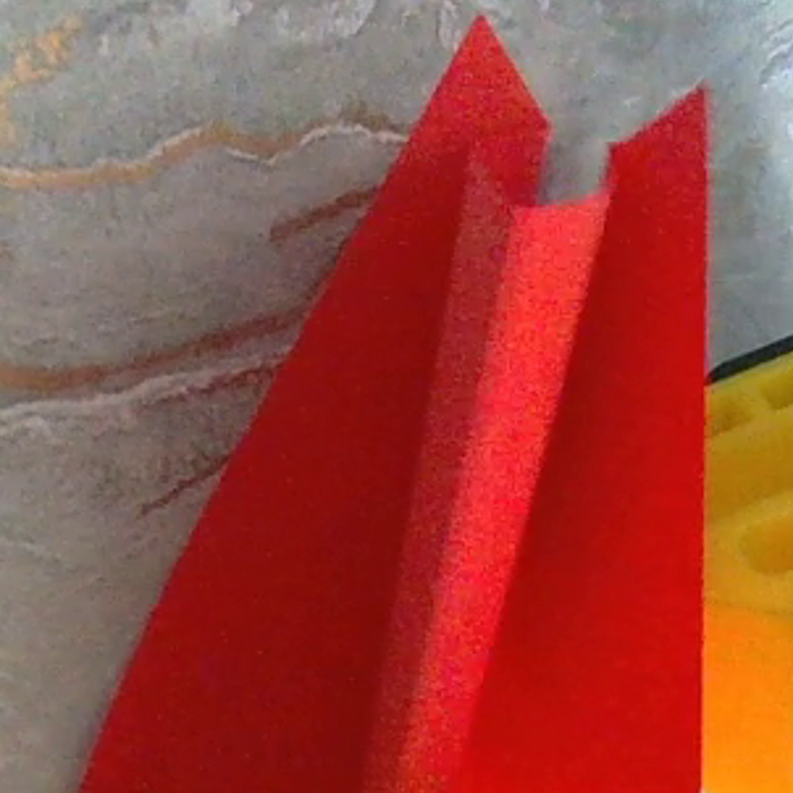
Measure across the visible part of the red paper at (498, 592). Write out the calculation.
Physical span ≈ 5.2 cm
Edge pixels: (231, 459), (696, 692)
Apparent span = √((696 − 231)² + (692 − 459)²) = 520 px
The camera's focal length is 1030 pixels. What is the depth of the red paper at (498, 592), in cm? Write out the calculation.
Depth = focal length × physical span / apparent span = 1030 × 5.2 / 520 = 10.3 cm
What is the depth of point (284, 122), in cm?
9.7
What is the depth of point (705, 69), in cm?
15.0
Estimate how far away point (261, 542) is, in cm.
9.7
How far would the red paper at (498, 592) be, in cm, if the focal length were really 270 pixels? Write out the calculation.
Depth = focal length × physical span / apparent span = 270 × 5.2 / 520 = 2.7 cm
